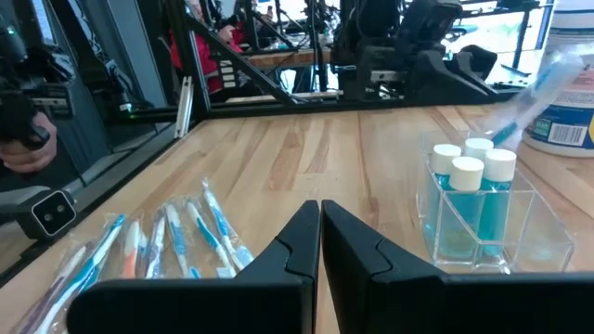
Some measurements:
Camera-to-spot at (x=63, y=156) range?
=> about 2.32 m
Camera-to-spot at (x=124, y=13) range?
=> about 2.97 m
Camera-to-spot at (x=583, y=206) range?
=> about 0.32 m
